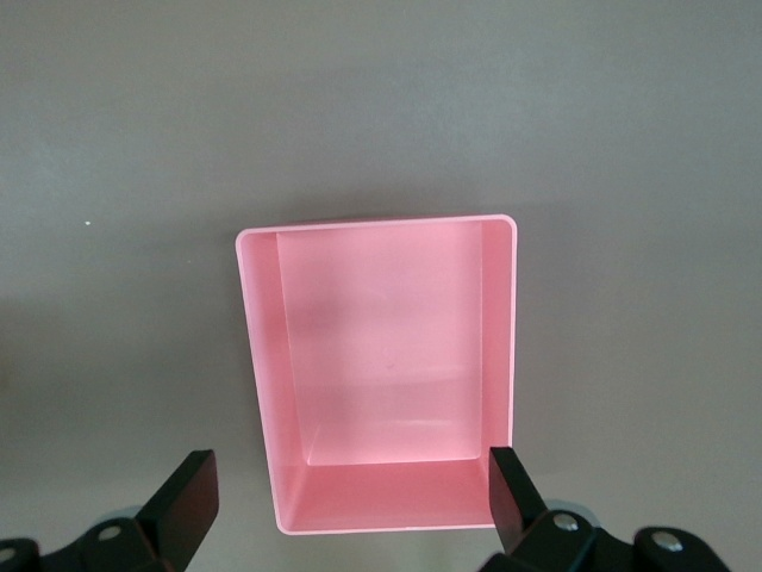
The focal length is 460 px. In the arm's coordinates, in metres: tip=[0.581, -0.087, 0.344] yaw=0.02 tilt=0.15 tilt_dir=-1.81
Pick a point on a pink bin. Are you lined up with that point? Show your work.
Pink bin: pixel (379, 318)
Spot straight below the gripper: (382, 261)
Gap right in the image ≈ -0.005 m
Gap up in the image ≈ -0.066 m
Image right, in the arm's axes = (cos(yaw), sin(yaw)) = (cos(0.02), sin(0.02)) = (1.000, 0.020)
Image up, in the arm's axes = (-sin(yaw), cos(yaw)) = (-0.020, 1.000)
Move = gap right × image right + gap up × image up = -0.005 × (1.000, 0.020) + (-0.066) × (-0.020, 1.000) = (-0.004, -0.066) m
Goal = tip + move = (0.581, -0.087) + (-0.004, -0.066) = (0.577, -0.153) m
Length of the move = √((-0.004)² + (-0.066)²) = 0.066 m
Lined up (within 0.02 m)? 0.066 ≥ 0.02, so no
